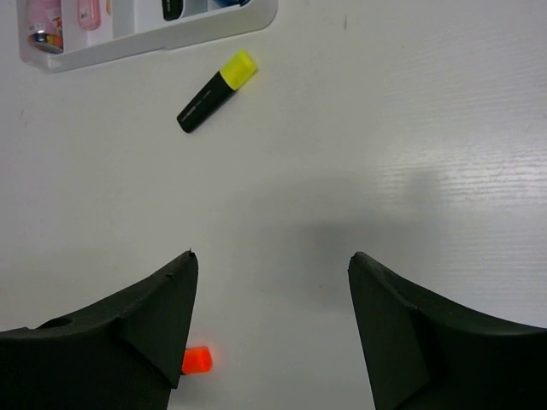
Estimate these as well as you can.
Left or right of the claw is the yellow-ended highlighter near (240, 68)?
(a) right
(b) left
(b) left
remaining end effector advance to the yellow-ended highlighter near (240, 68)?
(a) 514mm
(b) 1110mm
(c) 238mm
(c) 238mm
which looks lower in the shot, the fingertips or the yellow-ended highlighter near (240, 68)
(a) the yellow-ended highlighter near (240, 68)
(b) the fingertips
(b) the fingertips
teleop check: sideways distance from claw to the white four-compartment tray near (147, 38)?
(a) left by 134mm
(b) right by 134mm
(a) left by 134mm
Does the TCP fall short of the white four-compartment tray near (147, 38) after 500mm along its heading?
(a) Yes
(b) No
(b) No
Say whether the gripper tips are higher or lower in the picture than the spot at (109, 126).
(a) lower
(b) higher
(a) lower
